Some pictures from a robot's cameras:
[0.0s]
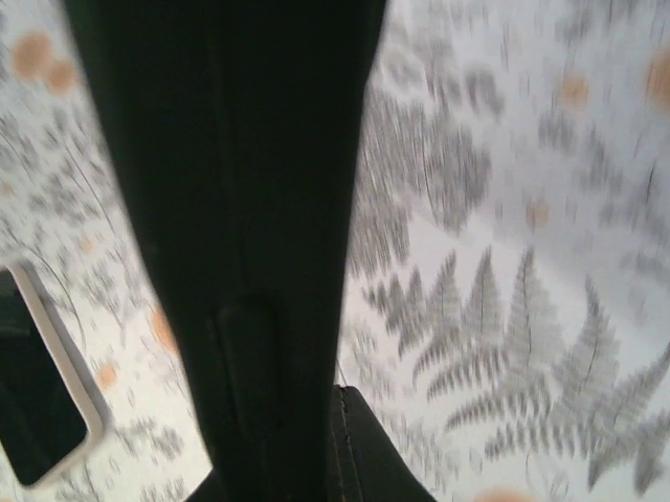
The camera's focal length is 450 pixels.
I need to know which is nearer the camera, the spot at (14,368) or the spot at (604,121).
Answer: The spot at (604,121).
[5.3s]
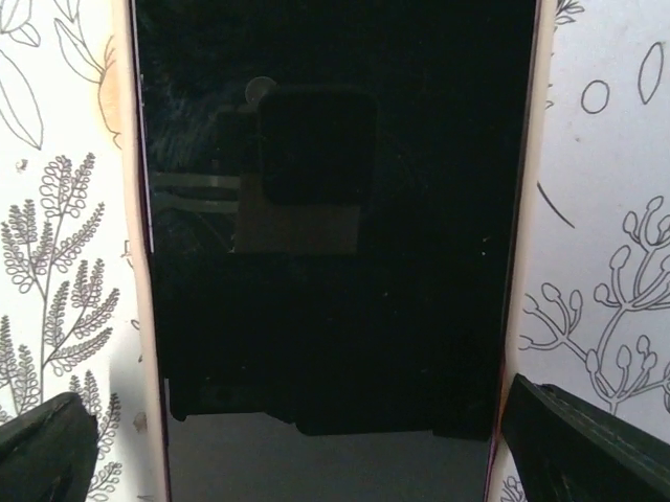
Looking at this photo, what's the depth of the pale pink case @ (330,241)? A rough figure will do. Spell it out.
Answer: Ninety-five millimetres.
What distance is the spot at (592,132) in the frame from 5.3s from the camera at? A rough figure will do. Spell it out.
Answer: Ninety-six millimetres.
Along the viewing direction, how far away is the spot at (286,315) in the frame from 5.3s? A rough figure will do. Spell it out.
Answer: Ninety-seven millimetres.
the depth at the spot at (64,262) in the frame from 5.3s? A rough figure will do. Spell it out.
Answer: Ninety-four millimetres.
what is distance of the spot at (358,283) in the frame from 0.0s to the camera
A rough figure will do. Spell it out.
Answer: Two hundred fifty-six millimetres.
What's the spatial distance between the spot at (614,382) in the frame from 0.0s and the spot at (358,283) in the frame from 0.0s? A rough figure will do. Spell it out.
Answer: One hundred thirty-one millimetres.
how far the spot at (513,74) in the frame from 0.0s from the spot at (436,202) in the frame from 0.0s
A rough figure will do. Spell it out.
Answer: Eighty millimetres.
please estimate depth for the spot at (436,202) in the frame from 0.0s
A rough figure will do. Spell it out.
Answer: Two hundred fifty-one millimetres.
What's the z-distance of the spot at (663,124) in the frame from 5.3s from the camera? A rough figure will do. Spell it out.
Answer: Ninety-seven millimetres.
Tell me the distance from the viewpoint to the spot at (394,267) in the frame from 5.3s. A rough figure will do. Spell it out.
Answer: Ninety-seven millimetres.
